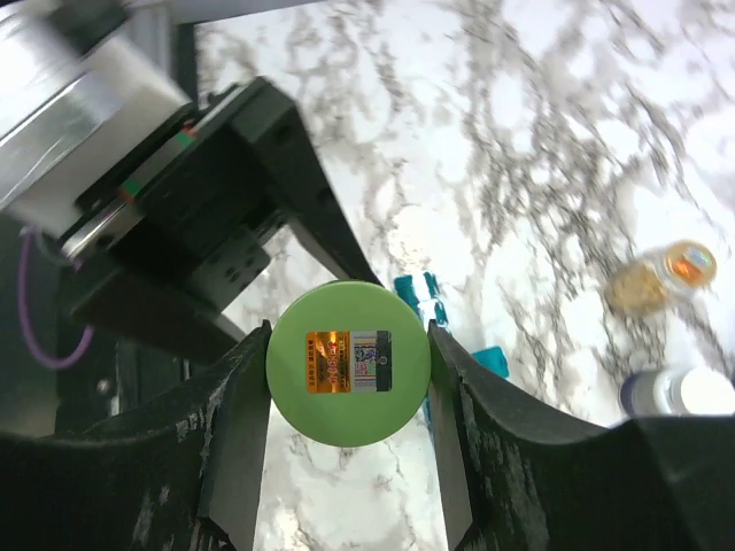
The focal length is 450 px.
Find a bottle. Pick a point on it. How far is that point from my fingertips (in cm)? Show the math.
Where the fingertips would meet: pixel (352, 337), depth ≈ 14.9 cm
Bottle: pixel (664, 276), depth ≈ 35.0 cm
Forward = object depth − fingertip depth = 35.0 − 14.9 = 20.1 cm
Right of the fingertips ≈ 23.6 cm
Down from the fingertips ≈ -2.1 cm
Straight-line distance = √(forward² + right² + down²) = √(20.1² + 23.6² + (-2.1)²) = 31.1 cm
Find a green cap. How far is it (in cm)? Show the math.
Pixel: (348, 361)
Edges: (348, 281), (348, 445)
Size in the image = 445 − 281 = 164 px
True size ≈ 4.8 cm
Depth = focal length × true size ÷ size in the image = 450 × 4.8 ÷ 164 = 13.2 cm
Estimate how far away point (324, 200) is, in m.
0.175
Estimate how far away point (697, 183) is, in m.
0.463
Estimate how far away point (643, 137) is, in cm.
48.2
